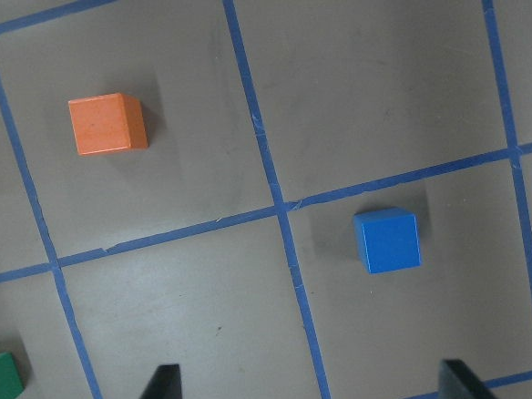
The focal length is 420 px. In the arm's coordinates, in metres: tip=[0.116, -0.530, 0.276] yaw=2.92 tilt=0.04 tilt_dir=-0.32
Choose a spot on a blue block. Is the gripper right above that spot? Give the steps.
Blue block: pixel (386, 232)
Where the gripper would land: (298, 250)
Gap right in the picture ≈ 0.079 m
Gap up in the picture ≈ 0.023 m
Picture right, in the arm's axes = (cos(yaw), sin(yaw)) = (cos(2.92), sin(2.92)) = (-0.976, 0.220)
Picture up, in the arm's axes = (-sin(yaw), cos(yaw)) = (-0.220, -0.976)
Move = gap right · picture right + gap up · picture up = 0.079 · (-0.976, 0.220) + 0.023 · (-0.220, -0.976) = (-0.082, -0.005) m
Target = tip + move = (0.116, -0.530) + (-0.082, -0.005) = (0.034, -0.535) m
Distance to move = √((-0.082)² + (-0.005)²) = 0.082 m
Lined up (within 0.02 m)? 0.082 ≥ 0.02, so no
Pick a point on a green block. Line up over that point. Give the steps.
Green block: pixel (2, 383)
Where the gripper would land: (298, 250)
Gap right in the picture ≈ -0.315 m
Gap up in the picture ≈ -0.135 m
Picture right, in the arm's axes = (cos(yaw), sin(yaw)) = (cos(2.92), sin(2.92)) = (-0.976, 0.220)
Picture up, in the arm's axes = (-sin(yaw), cos(yaw)) = (-0.220, -0.976)
Move = gap right · picture right + gap up · picture up = -0.315 · (-0.976, 0.220) + (-0.135) · (-0.220, -0.976) = (0.337, 0.062) m
Target = tip + move = (0.116, -0.530) + (0.337, 0.062) = (0.453, -0.468) m
Distance to move = √(0.337² + 0.062²) = 0.343 m
Lined up to begin with (within 0.02 m)? 0.343 ≥ 0.02, so no
